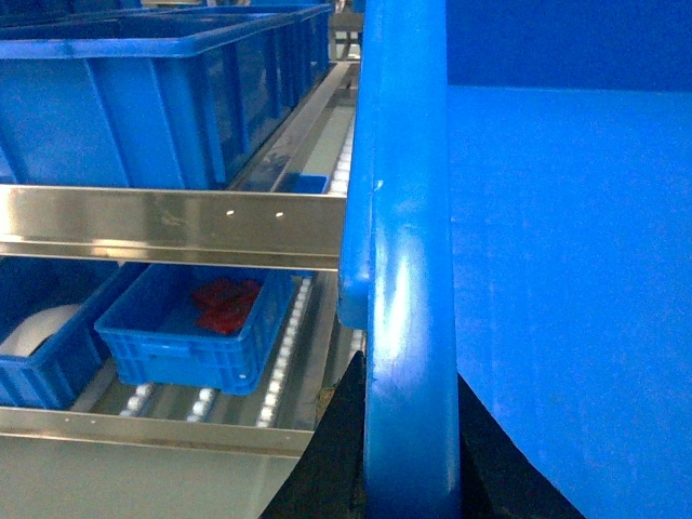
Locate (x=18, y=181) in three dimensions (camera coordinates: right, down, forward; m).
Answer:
(-0.402, -0.106, 0.516)

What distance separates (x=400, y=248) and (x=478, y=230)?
0.613 ft

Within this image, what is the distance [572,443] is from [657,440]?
1.65 inches

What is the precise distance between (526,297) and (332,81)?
0.999m

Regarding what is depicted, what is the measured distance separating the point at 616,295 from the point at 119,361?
3.283 feet

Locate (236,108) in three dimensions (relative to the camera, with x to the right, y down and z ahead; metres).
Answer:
(-0.158, -0.212, 0.571)

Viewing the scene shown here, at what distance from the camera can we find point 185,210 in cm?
48.8

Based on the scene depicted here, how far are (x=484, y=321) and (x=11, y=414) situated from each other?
1122 millimetres

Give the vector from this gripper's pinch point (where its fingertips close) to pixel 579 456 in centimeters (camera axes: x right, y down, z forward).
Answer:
(9.6, 6.6, 10.4)

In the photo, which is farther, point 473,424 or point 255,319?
point 255,319

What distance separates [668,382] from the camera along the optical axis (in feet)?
0.726

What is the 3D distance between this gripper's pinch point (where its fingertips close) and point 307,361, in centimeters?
98.6

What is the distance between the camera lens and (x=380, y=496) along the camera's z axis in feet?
0.209

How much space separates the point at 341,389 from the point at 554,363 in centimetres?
17.3

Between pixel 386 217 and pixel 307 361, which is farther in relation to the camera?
pixel 307 361

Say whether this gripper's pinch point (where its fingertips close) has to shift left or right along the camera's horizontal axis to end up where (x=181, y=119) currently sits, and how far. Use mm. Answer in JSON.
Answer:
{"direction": "left", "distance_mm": 195}

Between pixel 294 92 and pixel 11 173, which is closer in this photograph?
pixel 11 173

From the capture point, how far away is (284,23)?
76.8 cm

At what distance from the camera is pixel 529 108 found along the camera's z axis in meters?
0.292

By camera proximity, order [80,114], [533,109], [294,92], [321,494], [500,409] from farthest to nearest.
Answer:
[294,92] → [80,114] → [533,109] → [500,409] → [321,494]

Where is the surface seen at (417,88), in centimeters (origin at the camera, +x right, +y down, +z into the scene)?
(1.3, -3.9, 9.4)

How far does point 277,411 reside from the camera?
3.150 ft

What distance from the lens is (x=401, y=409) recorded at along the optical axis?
2.63 inches

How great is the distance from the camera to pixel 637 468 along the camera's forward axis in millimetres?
203

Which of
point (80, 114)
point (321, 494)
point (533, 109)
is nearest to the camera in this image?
point (321, 494)

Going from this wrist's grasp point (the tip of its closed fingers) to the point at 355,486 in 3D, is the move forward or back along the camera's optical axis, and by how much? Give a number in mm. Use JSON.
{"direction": "back", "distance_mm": 24}

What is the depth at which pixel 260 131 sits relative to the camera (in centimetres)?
67.4
